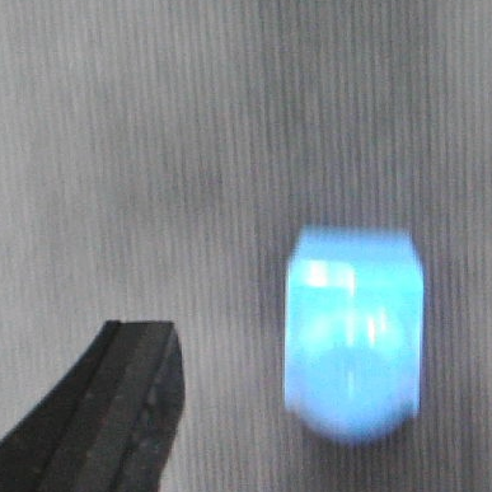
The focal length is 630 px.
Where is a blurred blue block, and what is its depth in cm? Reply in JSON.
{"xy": [354, 342], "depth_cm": 13.8}
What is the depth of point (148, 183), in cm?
18.0
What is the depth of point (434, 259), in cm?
17.7
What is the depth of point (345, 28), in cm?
16.8
